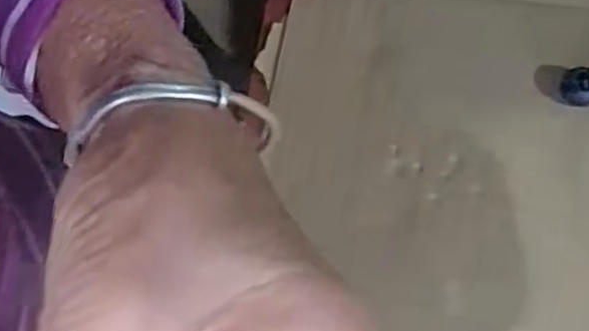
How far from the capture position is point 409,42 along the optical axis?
311 millimetres

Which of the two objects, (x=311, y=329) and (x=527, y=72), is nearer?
(x=311, y=329)

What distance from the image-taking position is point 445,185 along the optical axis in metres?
0.286

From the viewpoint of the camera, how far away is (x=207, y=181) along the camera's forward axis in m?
0.168

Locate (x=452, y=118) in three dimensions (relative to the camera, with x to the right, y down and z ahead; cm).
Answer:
(6.2, -1.8, 29.4)

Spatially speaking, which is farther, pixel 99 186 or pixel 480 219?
pixel 480 219

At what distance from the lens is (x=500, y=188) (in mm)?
282

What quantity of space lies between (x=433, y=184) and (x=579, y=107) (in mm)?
66

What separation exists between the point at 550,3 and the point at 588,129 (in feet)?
0.202

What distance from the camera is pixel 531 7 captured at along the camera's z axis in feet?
1.020

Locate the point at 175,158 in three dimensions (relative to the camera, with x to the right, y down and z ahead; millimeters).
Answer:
(-26, -1, 167)

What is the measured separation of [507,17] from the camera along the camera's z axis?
0.310 m

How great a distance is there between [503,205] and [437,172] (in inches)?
1.09

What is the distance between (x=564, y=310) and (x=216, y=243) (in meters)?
0.159

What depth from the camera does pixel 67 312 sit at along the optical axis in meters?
0.148

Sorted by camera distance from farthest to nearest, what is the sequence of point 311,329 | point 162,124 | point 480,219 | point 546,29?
point 546,29 → point 480,219 → point 162,124 → point 311,329

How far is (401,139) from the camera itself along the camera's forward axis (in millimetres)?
293

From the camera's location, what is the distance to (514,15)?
310mm

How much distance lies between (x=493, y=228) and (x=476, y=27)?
8.8 centimetres

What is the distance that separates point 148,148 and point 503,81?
18.1cm

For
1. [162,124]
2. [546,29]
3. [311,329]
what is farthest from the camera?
[546,29]

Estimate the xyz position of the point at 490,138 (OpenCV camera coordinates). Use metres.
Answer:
(0.077, -0.010, 0.290)

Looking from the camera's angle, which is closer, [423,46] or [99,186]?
[99,186]
